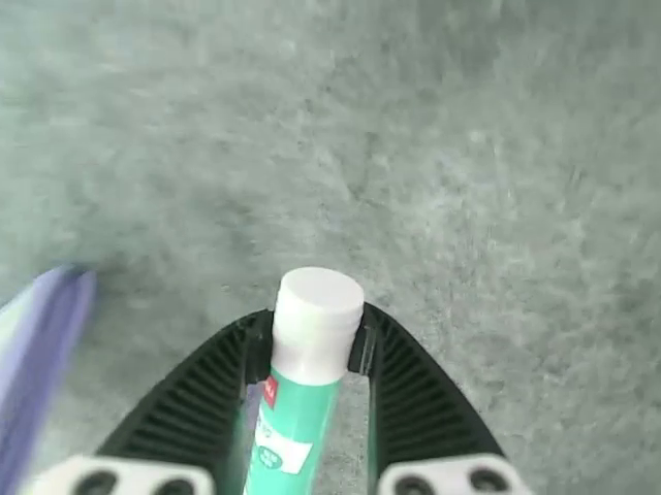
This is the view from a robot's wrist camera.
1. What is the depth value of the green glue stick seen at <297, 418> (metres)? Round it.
0.13
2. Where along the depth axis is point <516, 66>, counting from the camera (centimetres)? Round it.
18
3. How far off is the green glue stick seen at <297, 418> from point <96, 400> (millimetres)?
171
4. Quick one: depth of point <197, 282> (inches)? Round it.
9
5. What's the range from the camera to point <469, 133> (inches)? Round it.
7
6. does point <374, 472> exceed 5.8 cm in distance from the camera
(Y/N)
Y.
